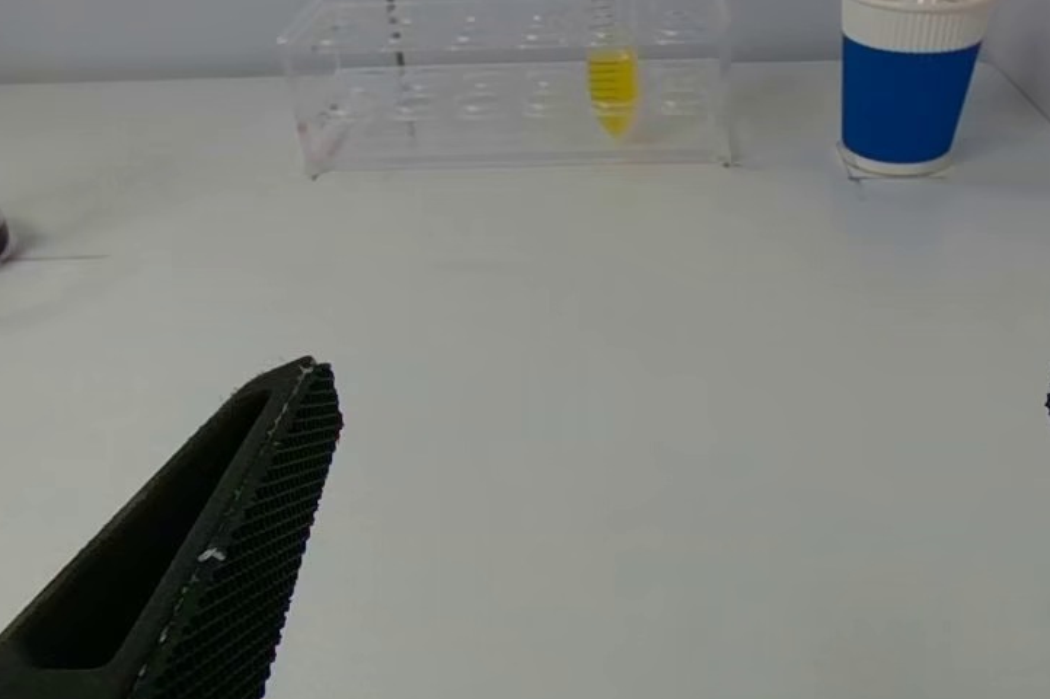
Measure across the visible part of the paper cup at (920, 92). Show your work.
Physical span: about 8.5 cm
Edge pixels: (920, 6), (920, 174)
Span in the image = 174 - 6 = 168 px
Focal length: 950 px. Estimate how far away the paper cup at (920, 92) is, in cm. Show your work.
Distance from the camera = focal length * physical span / span in the image = 950 * 8.5 / 168 = 48.1 cm
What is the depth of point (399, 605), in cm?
27.6
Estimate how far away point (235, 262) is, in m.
0.445
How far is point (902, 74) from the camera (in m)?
0.463
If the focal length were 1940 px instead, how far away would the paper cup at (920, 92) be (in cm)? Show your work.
Distance from the camera = focal length * physical span / span in the image = 1940 * 8.5 / 168 = 98.2 cm
